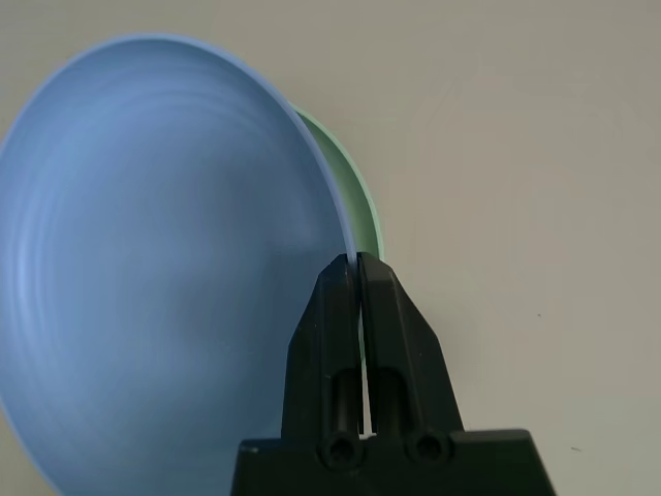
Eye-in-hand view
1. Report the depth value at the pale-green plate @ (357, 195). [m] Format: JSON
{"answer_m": 0.183}
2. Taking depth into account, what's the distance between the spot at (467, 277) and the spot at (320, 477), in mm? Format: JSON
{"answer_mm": 143}
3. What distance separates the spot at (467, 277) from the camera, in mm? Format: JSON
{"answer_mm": 186}
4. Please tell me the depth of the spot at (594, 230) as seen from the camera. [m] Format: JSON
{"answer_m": 0.178}
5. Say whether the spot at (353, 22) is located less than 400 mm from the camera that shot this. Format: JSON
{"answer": true}
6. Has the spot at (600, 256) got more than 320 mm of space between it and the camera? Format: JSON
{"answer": false}
